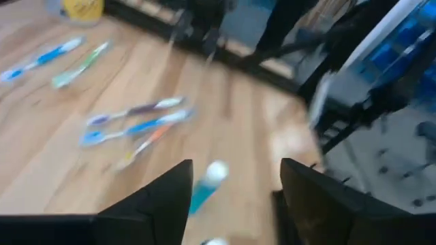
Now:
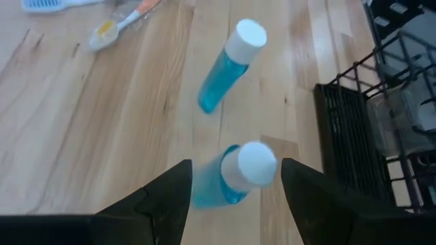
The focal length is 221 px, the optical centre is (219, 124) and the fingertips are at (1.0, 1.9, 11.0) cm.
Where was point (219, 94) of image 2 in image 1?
[198, 204]
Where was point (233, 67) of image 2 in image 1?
[206, 189]
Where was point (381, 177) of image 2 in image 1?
out of view
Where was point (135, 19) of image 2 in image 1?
[146, 146]
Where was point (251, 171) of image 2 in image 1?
out of view
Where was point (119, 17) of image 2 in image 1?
[136, 147]
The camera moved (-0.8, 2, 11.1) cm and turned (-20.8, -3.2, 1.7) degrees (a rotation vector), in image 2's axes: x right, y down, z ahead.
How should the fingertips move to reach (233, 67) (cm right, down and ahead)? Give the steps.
Match in image 1: (206, 189)
Lens distortion: small
Corrected for the turn = (206, 189) rotated by (20.8, 3.2, -1.7) degrees = (219, 107)
Shift in y = 107 − 67 = 40 px
Pixels from centre = 107 − 124 = -17 px
Depth = (focal length × move down − pixels from centre × move ahead) ÷ shift = (221 × 2 − (-17) × 11.1) ÷ 40 = (442 − (-188.7)) ÷ 40 = 630.7 ÷ 40 = 15.8 cm
Right of the camera = (x − centre x) × depth ÷ focal length = (233 − 219) × 15.8 ÷ 221 = 1.0 cm
Down from the camera = (y − centre y) × depth ÷ focal length = (67 − 124) × 15.8 ÷ 221 = -4.1 cm
From the fingertips = (right, down, depth) − fingertips = (1.0, -4.1, 15.8) − (1.0, 1.9, 11.0) = (0.0, -6.0, 4.8) cm
Between the fingers? no
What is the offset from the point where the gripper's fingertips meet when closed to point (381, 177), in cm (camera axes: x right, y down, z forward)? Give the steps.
Match in image 1: out of view, so can't triangulate
Depth ≈ 26.0 cm
Right of the camera ≈ 19.4 cm
Down from the camera ≈ 6.3 cm
From the fingertips = (right, down, depth) − fingertips = (19.4, 6.3, 26.0) − (1.0, 1.9, 11.0) = (18.4, 4.4, 15.0) cm
Between the fingers? no
